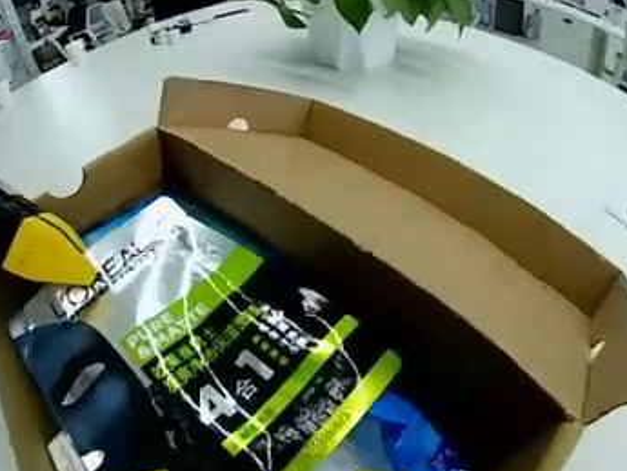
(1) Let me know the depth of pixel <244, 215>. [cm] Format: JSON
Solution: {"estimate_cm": 21.4}
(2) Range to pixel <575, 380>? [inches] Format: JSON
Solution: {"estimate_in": 4.5}
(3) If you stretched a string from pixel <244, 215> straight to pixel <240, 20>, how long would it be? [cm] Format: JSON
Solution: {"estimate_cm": 103.3}
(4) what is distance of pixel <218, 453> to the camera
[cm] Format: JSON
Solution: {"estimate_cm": 11.3}
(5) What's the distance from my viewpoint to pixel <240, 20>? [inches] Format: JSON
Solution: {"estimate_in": 39.8}
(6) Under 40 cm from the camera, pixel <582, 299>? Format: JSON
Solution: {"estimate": true}
